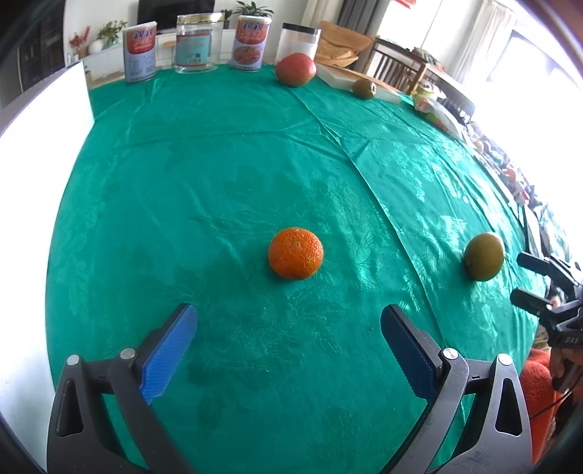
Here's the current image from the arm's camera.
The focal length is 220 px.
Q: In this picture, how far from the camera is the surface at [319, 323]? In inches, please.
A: 5.0 in
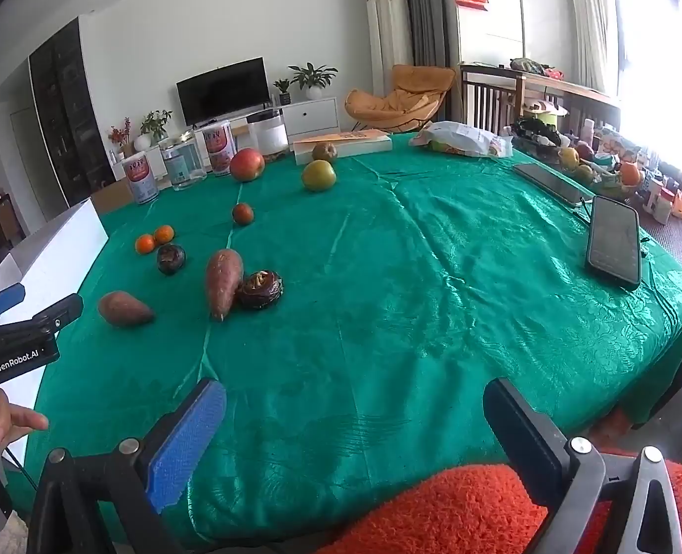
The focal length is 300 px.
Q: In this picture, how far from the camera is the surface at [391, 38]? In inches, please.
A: 83.3 in
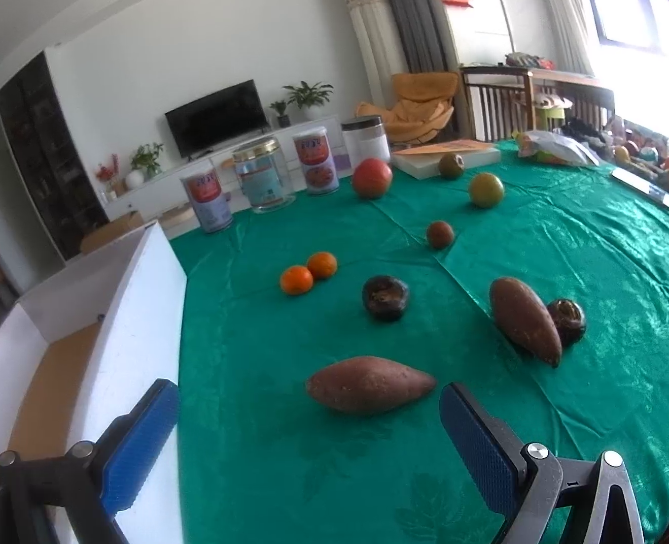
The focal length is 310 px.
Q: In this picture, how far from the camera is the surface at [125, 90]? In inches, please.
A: 82.1 in
